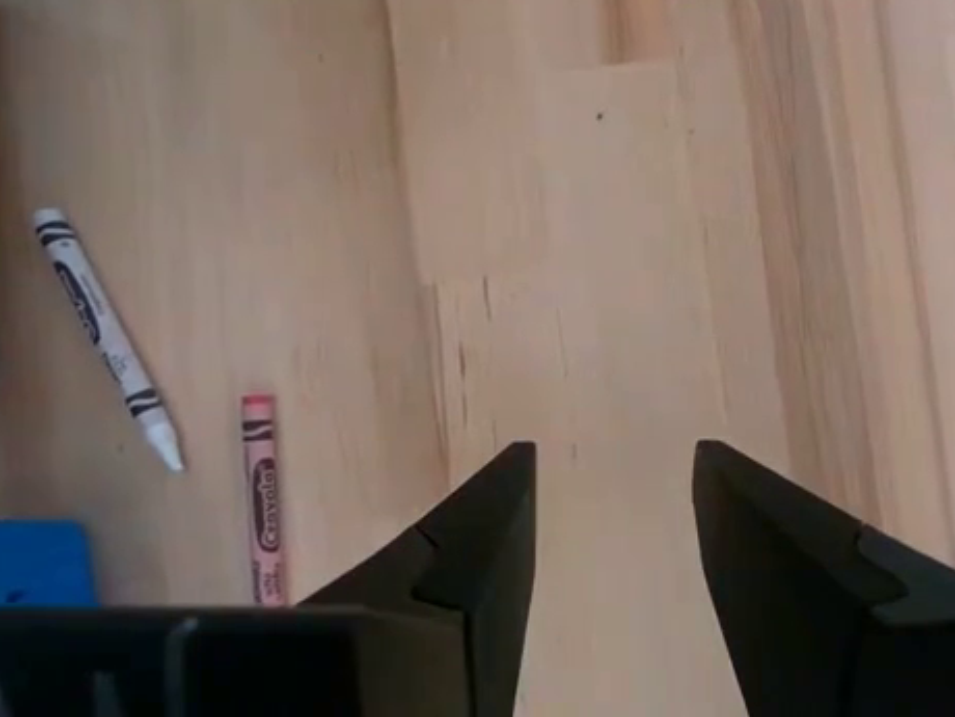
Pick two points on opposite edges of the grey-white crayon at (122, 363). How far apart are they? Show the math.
Actual size ≈ 9.3 cm
Edge pixels: (43, 210), (178, 470)
Size in the image = sqrt((178 - 43)^2 + (470 - 210)^2) = 293 px
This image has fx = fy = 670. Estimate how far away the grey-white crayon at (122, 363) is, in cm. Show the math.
Depth = focal length * actual size / size in the image = 670 * 9.3 / 293 = 21.3 cm
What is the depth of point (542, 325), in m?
0.219
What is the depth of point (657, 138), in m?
0.223
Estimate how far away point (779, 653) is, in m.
0.076
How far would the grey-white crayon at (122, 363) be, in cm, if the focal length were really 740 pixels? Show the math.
Depth = focal length * actual size / size in the image = 740 * 9.3 / 293 = 23.5 cm
